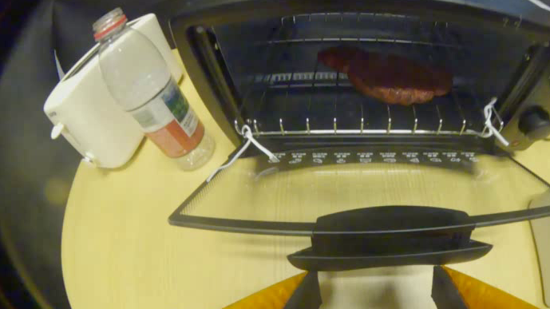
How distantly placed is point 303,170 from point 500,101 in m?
0.211

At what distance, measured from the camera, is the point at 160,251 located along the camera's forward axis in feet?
0.828

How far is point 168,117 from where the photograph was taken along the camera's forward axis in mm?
255

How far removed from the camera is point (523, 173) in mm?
178

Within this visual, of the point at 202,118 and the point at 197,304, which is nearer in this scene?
the point at 197,304

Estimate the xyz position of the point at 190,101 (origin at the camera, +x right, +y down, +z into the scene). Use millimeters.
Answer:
(-141, -93, 388)

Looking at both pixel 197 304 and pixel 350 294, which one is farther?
pixel 197 304

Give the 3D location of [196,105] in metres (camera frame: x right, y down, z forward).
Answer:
(-0.124, -0.081, 0.374)

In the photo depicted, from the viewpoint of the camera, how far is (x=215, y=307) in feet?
0.660

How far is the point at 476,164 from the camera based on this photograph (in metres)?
0.205

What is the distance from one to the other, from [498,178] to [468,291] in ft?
0.612

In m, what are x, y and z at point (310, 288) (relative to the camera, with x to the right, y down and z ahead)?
(0.013, 0.084, 0.124)

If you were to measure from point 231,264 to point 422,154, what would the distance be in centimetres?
22.9

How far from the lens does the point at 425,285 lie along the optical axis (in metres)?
0.162

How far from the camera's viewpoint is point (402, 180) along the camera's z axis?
221 mm

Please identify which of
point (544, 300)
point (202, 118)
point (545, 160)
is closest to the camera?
point (544, 300)

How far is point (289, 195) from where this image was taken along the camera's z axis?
0.246m

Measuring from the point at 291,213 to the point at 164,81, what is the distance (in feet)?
0.632

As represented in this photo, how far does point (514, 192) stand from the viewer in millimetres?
172

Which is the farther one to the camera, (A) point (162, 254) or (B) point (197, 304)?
(A) point (162, 254)

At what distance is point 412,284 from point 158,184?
1.019 feet

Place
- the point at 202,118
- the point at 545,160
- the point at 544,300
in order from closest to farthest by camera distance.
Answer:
the point at 544,300
the point at 545,160
the point at 202,118
